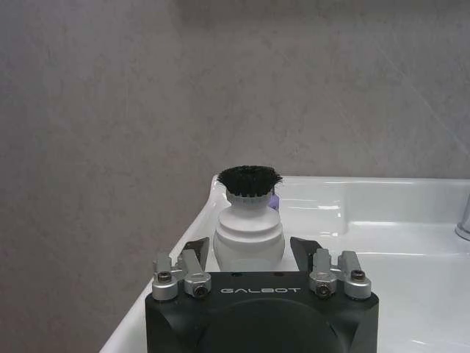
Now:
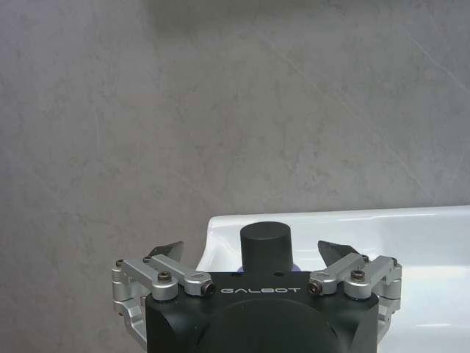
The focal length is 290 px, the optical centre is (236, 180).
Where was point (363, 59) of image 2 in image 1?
[341, 60]
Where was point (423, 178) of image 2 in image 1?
[379, 155]
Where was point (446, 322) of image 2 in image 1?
[377, 252]
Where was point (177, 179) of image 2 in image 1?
[189, 143]
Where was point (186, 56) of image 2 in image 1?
[204, 45]
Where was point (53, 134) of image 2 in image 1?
[89, 99]
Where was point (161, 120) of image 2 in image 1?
[180, 95]
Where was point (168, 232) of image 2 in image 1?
[178, 186]
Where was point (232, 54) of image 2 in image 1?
[241, 46]
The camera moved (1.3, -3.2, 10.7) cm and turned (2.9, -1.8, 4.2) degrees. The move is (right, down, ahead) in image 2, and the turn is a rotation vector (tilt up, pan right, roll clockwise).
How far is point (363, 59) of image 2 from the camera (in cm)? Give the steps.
Same point in image 1: (341, 60)
Lens distortion: small
With the camera's turn undone = (341, 60) rotated by (-2.9, 1.8, -4.2) degrees = (341, 68)
Disparity in x = 341 - 363 = -22 px
Pixels from centre = 341 - 236 = 105 px
Depth = (focal length · move right - pixels from centre · move ahead) / disparity = (290 · 1.3 - 105 · 10.7) / (-22) = (377 - 1123.5) / (-22) = -746.5 / (-22) = 33.9 cm
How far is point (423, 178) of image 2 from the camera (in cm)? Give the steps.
Same point in image 1: (379, 155)
Lens distortion: small
With the camera's turn undone = (379, 155) rotated by (-2.9, 1.8, -4.2) degrees = (388, 159)
Disparity in x = 388 - 423 = -35 px
Pixels from centre = 388 - 236 = 152 px
Depth = (focal length · move right - pixels from centre · move ahead) / disparity = (290 · 1.3 - 152 · 10.7) / (-35) = (377 - 1626.4) / (-35) = -1249.4 / (-35) = 35.7 cm
